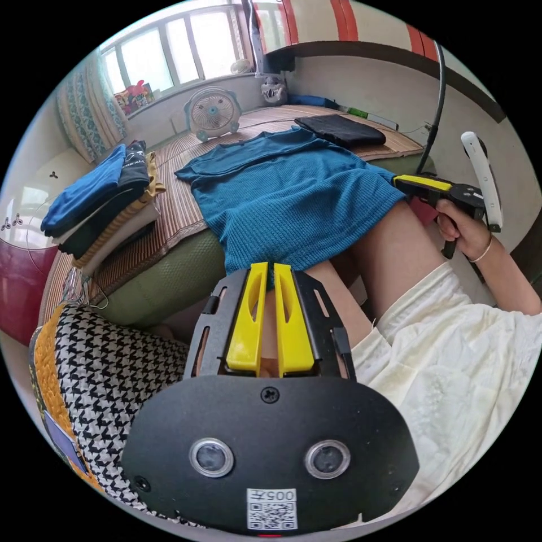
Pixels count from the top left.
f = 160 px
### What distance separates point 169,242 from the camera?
Around 37.2 centimeters.

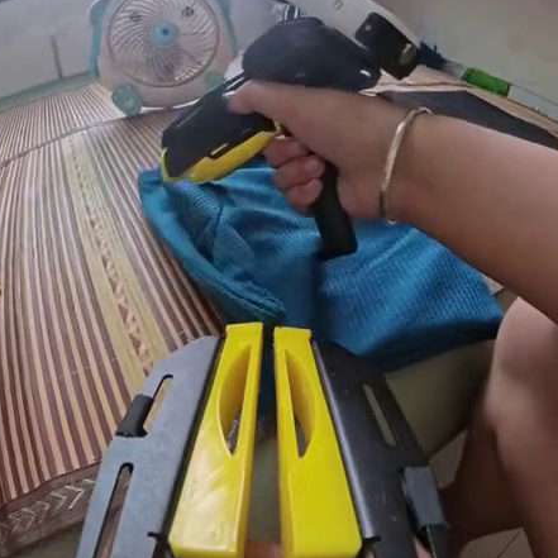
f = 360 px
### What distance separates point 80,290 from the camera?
Around 33.9 centimeters.

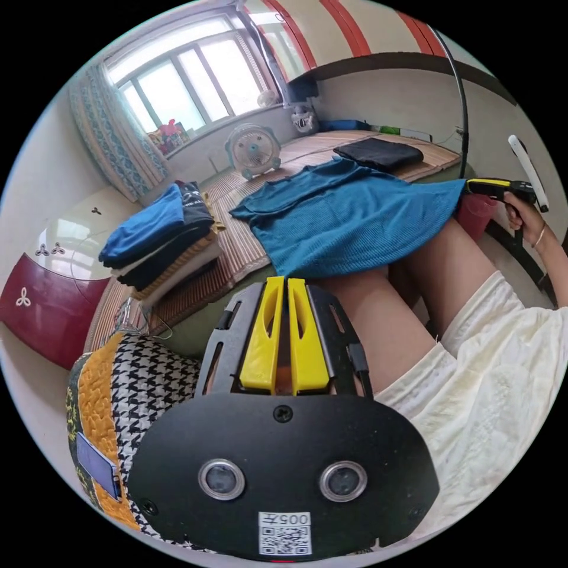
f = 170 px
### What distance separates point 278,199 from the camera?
Around 63.0 centimeters.

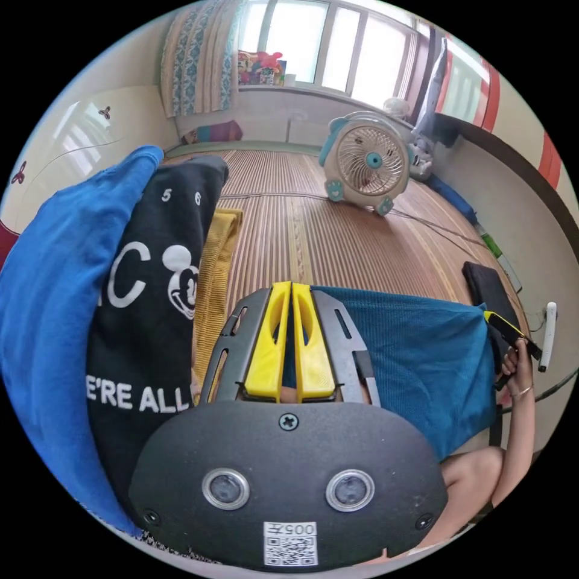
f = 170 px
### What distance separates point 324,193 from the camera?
Around 57.9 centimeters.

